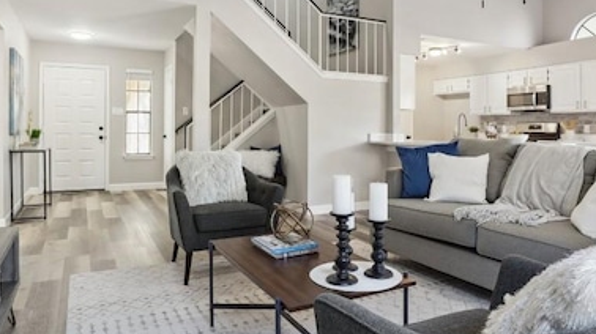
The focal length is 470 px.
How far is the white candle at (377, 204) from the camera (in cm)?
189.2
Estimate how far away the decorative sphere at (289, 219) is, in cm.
266.2
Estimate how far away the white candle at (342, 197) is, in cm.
196.4
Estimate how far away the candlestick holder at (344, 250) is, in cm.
197.1
